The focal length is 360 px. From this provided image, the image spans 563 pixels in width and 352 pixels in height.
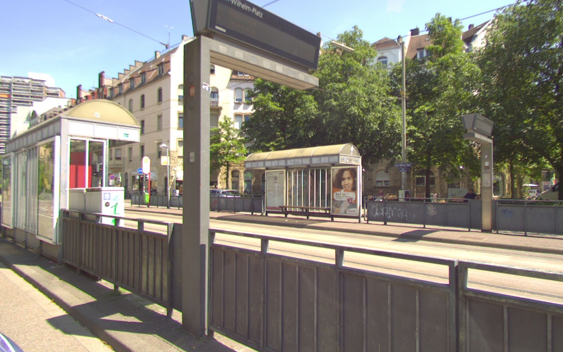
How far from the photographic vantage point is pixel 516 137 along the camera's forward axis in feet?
59.6

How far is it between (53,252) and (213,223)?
916 centimetres

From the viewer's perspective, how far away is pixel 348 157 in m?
12.8

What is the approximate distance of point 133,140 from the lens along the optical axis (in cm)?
735

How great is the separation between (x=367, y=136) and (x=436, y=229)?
1283cm

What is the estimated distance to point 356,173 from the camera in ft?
43.7

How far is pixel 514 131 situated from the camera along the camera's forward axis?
1620 centimetres

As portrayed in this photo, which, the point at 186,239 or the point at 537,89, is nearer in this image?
the point at 186,239

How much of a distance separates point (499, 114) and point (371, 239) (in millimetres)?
10732

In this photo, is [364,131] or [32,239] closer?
[32,239]

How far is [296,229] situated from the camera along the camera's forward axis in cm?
1257

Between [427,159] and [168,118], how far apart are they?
3206 centimetres

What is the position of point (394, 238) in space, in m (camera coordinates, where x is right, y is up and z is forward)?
(3.26, -1.76, 10.14)

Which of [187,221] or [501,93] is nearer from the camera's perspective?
[187,221]

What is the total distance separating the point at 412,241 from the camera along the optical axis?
31.4 ft

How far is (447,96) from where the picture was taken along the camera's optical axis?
20797 mm

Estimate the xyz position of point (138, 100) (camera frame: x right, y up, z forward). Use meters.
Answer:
(-20.01, 10.33, 51.14)

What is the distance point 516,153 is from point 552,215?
398 inches

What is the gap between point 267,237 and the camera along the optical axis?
34.9ft

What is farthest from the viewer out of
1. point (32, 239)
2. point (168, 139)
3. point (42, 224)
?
point (168, 139)

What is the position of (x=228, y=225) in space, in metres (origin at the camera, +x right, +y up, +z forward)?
(-2.17, -1.97, 14.73)

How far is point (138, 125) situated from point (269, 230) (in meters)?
6.44

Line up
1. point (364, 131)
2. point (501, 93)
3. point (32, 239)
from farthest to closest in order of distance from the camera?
point (364, 131) → point (501, 93) → point (32, 239)
